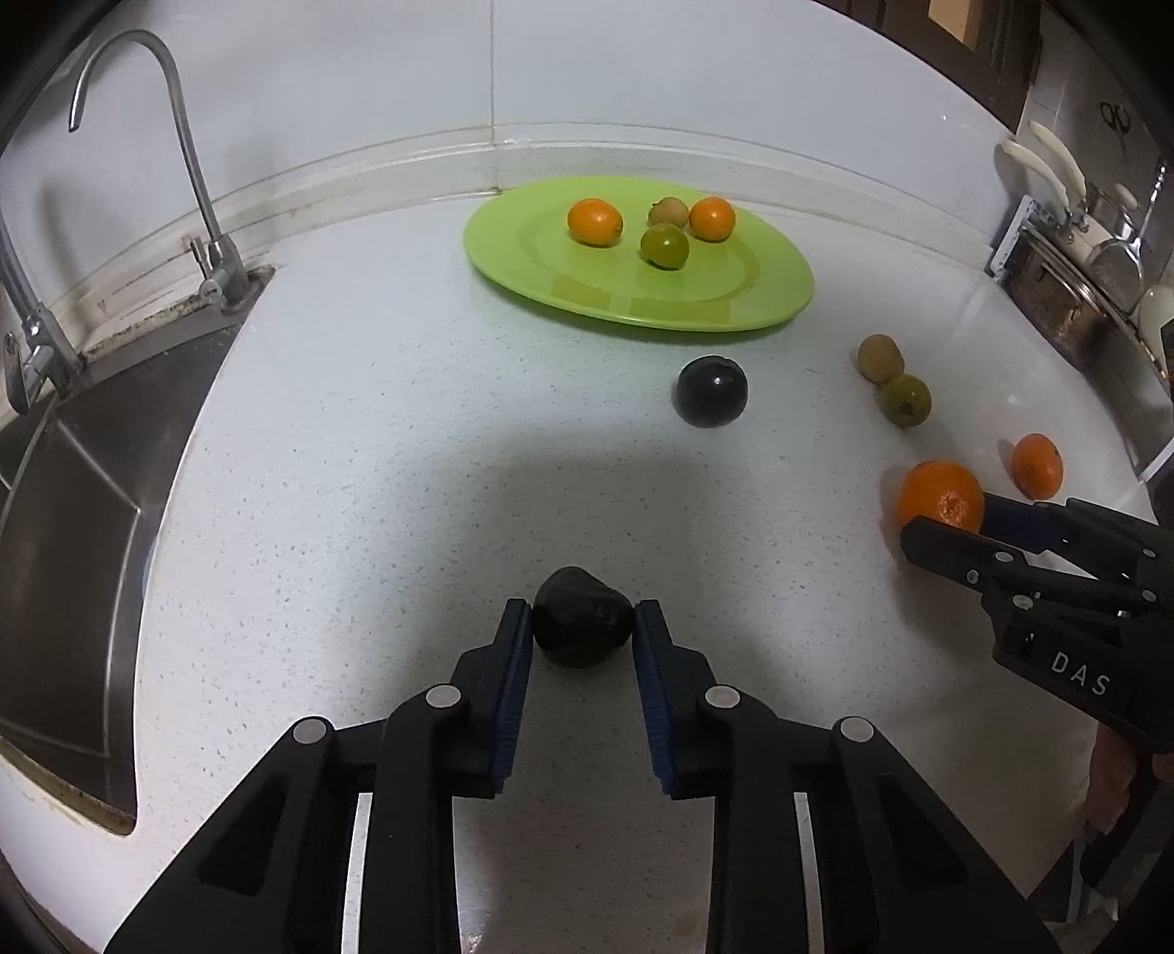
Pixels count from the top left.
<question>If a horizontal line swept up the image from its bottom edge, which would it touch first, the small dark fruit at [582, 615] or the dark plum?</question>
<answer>the small dark fruit</answer>
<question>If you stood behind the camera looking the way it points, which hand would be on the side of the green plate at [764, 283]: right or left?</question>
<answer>right</answer>
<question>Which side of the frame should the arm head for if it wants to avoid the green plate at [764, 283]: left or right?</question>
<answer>left</answer>
